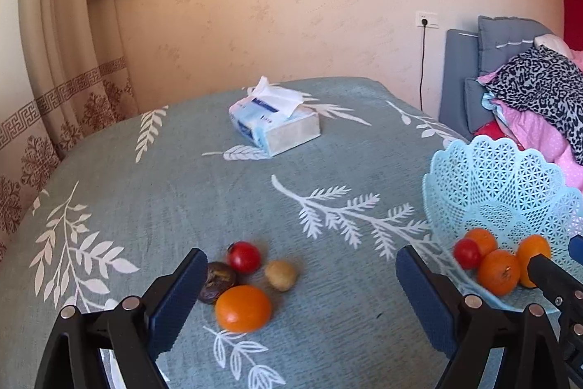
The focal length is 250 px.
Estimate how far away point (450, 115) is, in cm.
137.4
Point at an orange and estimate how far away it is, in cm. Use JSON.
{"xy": [243, 308], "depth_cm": 16.0}
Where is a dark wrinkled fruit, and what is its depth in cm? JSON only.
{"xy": [222, 276], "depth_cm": 18.8}
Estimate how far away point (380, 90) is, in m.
0.517
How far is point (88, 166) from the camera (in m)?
0.363
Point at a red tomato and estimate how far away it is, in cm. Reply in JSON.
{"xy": [243, 256], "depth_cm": 20.4}
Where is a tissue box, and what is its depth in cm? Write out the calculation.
Position in the image: (275, 134)
Opposite edges: (268, 154), (276, 109)
Size in pixels = √((276 − 268)² + (154 − 109)²) = 46 px
Real size ≈ 6.6 cm
Distance = focal length × real size ÷ size in pixels = 250 × 6.6 ÷ 46 = 35.9 cm
